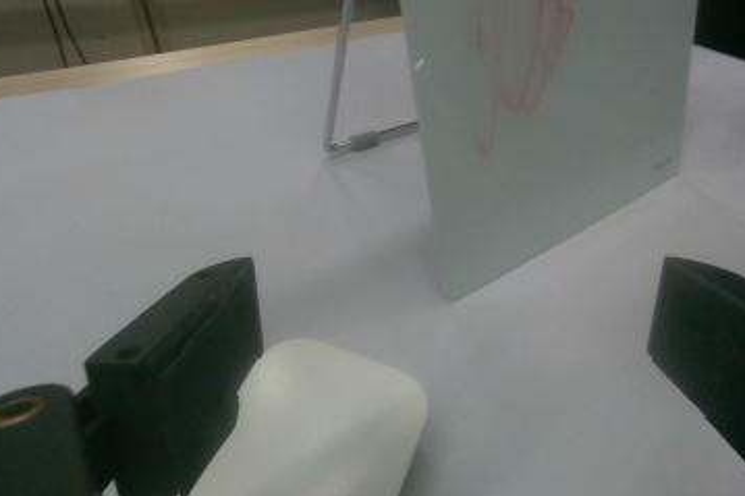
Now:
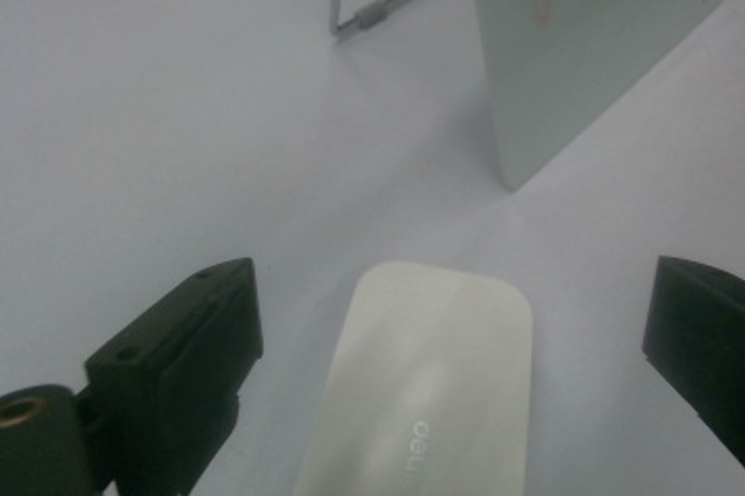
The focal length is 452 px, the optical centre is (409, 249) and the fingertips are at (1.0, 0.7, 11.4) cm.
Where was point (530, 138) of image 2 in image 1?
[471, 254]
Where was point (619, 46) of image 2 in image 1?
[568, 190]
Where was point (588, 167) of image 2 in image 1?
[530, 292]
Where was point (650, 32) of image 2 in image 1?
[601, 184]
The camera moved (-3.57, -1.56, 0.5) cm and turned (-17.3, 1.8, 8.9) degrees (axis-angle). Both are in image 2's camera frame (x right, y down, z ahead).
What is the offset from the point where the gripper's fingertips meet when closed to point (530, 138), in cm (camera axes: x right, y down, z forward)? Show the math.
In image 1: (471, 254)
Lens distortion: small
Corrected for the turn = (471, 254) rotated by (17.3, -1.8, -8.9) degrees = (448, 105)
Disparity in x = 448 - 530 = -82 px
Pixels from centre = 448 - 409 = 39 px
Depth = (focal length × move right - pixels from centre × move ahead) / disparity = (452 × (-3.57) - 39 × 0.5) / (-82) = (-1613.64 - 19.5) / (-82) = -1633.14 / (-82) = 19.9 cm
Right of the camera = (x - centre x) × depth / focal length = (530 - 409) × 19.9 / 452 = 5.3 cm
Down from the camera = (y - centre y) × depth / focal length = (138 - 249) × 19.9 / 452 = -4.9 cm
Offset = (right, down, depth) - fingertips = (5.3, -4.9, 19.9) - (1.0, 0.7, 11.4) = (4.3, -5.6, 8.5) cm
Between the fingers? no
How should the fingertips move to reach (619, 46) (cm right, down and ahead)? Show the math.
In image 1: (568, 190)
Lens distortion: small
Corrected for the turn = (568, 190) rotated by (17.3, -1.8, -8.9) degrees = (544, 17)
Disparity in x = 544 - 619 = -75 px
Pixels from centre = 544 - 409 = 135 px
Depth = (focal length × move right - pixels from centre × move ahead) / disparity = (452 × (-3.57) - 135 × 0.5) / (-75) = (-1613.64 - 67.5) / (-75) = -1681.14 / (-75) = 22.4 cm
Right of the camera ≈ 10.5 cm
Down from the camera ≈ -10.2 cm
Offset = (right, down, depth) - fingertips = (10.5, -10.2, 22.4) - (1.0, 0.7, 11.4) = (9.5, -10.9, 11.0) cm
Between the fingers? no
